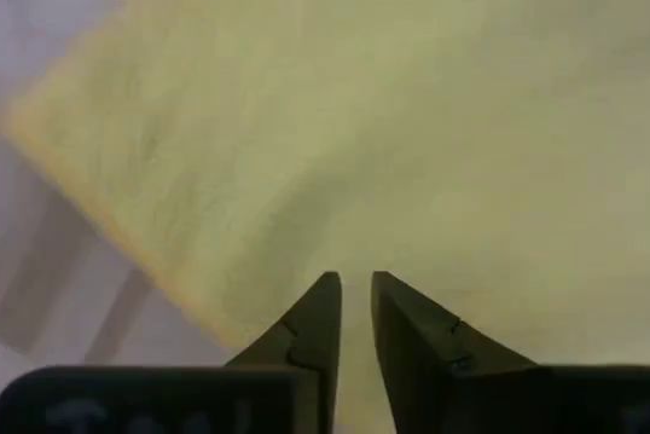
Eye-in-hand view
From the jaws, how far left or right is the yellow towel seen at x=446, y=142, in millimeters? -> About 31 mm right.
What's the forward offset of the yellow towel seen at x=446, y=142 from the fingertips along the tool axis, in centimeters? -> That'd be 3.1 cm.
